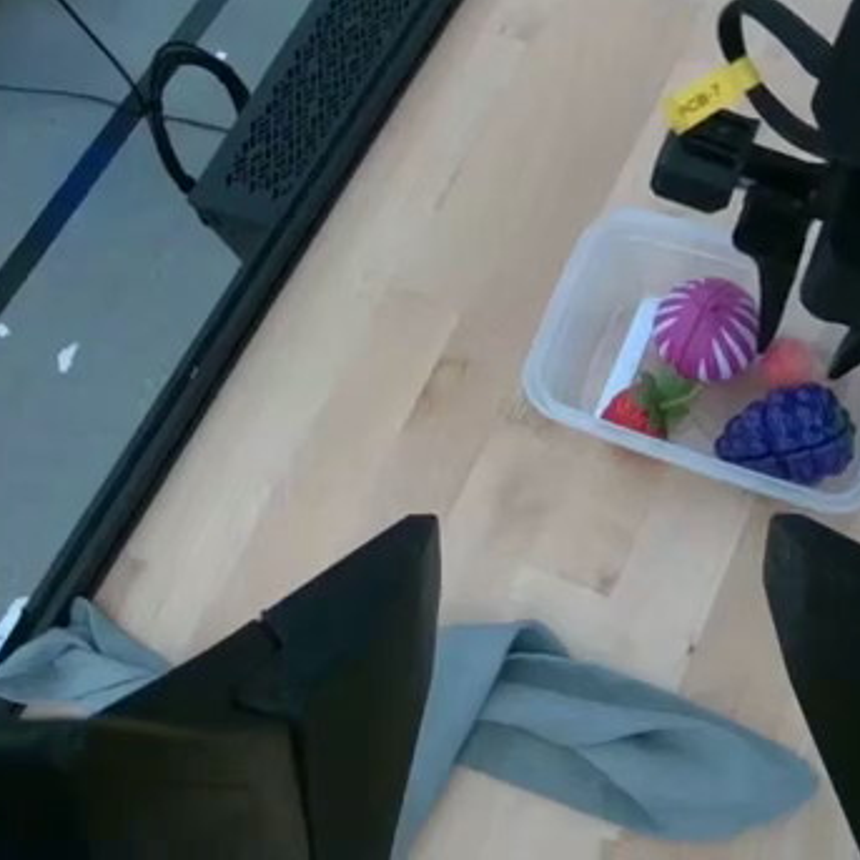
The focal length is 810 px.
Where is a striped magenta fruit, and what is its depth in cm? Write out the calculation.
Location: (705, 332)
Opposite edges: (704, 279), (704, 382)
Size in pixels = 382 - 279 = 103 px
Actual size ≈ 5.2 cm
Depth = focal length · actual size / size in pixels = 810 · 5.2 / 103 = 40.9 cm
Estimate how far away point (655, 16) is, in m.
0.527
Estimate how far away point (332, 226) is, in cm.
50.0
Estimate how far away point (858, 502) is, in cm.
34.9
